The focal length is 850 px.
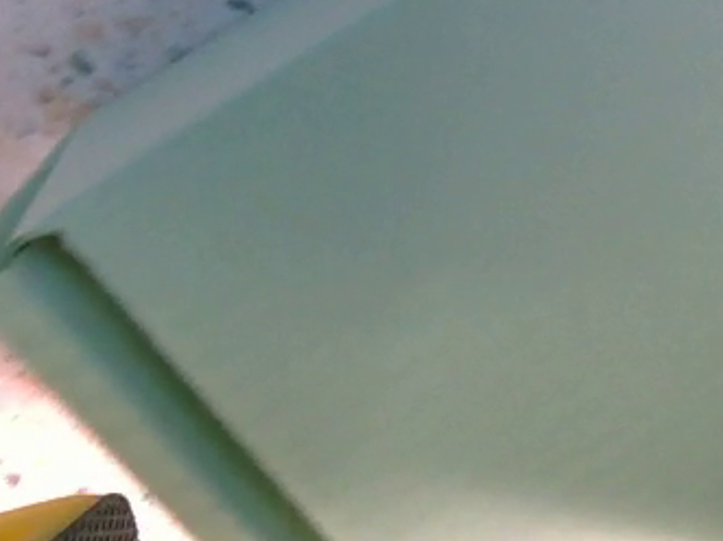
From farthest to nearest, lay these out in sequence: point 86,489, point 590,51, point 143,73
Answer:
point 86,489 → point 143,73 → point 590,51

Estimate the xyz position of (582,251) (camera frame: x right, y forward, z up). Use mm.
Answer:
(20, 76, 2)

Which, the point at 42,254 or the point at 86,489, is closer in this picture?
the point at 42,254

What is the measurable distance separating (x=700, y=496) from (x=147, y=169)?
66 millimetres

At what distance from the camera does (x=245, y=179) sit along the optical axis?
0.228 feet

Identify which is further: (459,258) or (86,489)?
(86,489)

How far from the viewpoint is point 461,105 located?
6.9 cm

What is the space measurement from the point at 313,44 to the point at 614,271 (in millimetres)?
34

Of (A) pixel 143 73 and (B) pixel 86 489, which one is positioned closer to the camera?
(A) pixel 143 73

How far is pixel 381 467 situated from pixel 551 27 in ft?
0.142

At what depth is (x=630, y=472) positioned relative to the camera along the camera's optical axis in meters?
0.087

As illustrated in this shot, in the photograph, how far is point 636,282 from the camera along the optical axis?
78 millimetres

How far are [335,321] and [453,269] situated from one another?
0.037 feet

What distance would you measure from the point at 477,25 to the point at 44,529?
6.1 centimetres

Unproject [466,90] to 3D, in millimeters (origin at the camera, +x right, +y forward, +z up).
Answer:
(9, 69, 15)

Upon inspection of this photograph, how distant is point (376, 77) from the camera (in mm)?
68

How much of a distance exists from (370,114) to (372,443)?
0.102 ft

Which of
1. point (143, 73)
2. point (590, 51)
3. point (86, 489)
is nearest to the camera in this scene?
point (590, 51)

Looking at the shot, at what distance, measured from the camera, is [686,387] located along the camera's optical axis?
83 mm

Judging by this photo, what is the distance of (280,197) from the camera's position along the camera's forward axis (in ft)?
0.231

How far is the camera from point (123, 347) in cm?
7.3

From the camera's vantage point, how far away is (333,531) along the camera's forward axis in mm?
84

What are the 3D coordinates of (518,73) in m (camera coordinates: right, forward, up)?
(0.013, 0.069, 0.016)
